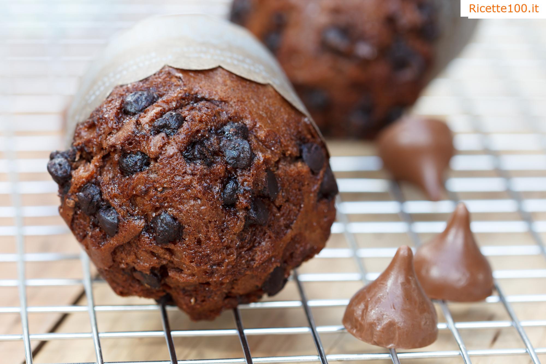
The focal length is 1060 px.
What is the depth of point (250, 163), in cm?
22.5
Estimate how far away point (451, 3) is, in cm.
30.7
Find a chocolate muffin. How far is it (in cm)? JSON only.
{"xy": [196, 188], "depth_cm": 22.0}
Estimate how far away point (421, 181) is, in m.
0.30
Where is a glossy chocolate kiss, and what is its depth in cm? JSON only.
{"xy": [393, 308], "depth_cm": 23.4}
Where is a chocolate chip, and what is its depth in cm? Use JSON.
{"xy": [405, 61], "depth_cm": 30.3}
